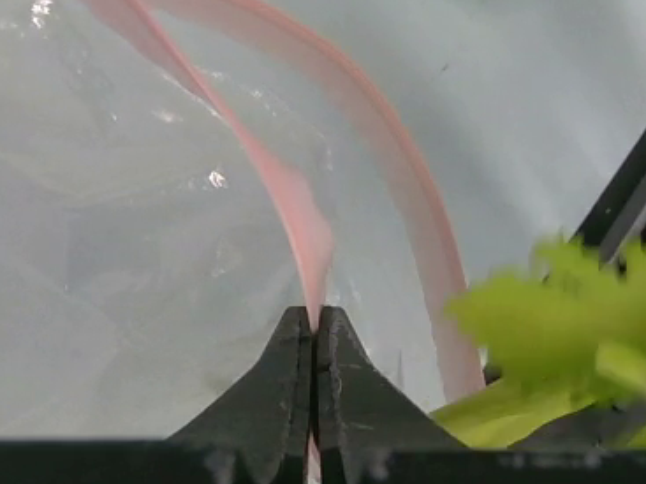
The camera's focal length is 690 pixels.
viewer distance to point column 287, row 388	9.9 cm
camera-to-point column 134, row 206 distance	35.2 cm
point column 57, row 23 range from camera	34.0 cm
spatial distance point column 57, row 23 to point column 509, row 34	30.8 cm
closer to camera (point column 301, row 0 vs point column 509, row 34)	Point column 301, row 0
